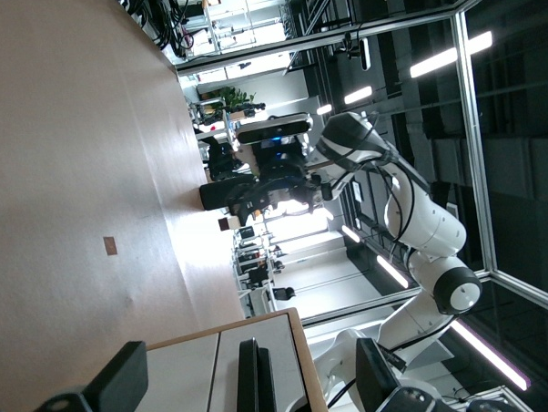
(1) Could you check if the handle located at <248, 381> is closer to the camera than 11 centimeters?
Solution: No
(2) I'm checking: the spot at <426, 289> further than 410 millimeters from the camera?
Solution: Yes
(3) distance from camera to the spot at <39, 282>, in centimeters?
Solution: Looks like 29.8 centimeters.
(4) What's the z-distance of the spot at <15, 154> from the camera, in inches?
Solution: I'd estimate 12.2 inches.
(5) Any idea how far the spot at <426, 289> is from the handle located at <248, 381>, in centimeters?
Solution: It comes to 62.6 centimeters.
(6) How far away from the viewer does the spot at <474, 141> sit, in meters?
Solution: 1.494 meters or so.
